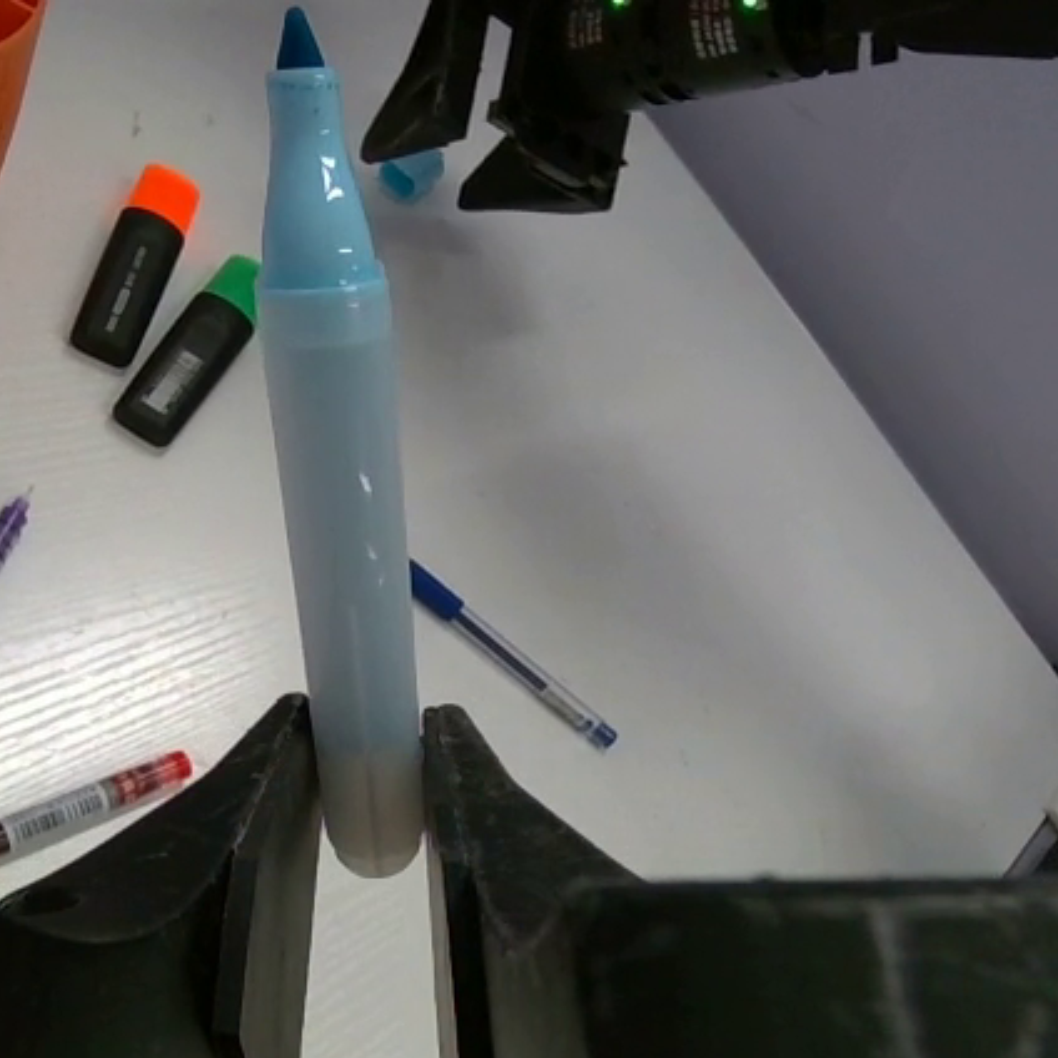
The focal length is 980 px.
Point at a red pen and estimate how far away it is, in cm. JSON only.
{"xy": [1, 837], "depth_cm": 26.1}
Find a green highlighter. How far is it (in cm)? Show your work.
Pixel: (213, 330)
Edges: (171, 330), (224, 370)
Apparent size = sqrt((224 - 171)^2 + (370 - 330)^2) = 66 px
Actual size: about 2.5 cm
Distance = focal length * actual size / apparent size = 980 * 2.5 / 66 = 37.1 cm
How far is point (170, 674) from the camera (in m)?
0.32
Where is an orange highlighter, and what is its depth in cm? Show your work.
Pixel: (150, 225)
Edges: (105, 252), (168, 278)
Apparent size = sqrt((168 - 105)^2 + (278 - 252)^2) = 68 px
Actual size: about 2.5 cm
Distance = focal length * actual size / apparent size = 980 * 2.5 / 68 = 36.0 cm
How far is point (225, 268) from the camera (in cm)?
40.3
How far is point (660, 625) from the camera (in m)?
0.46
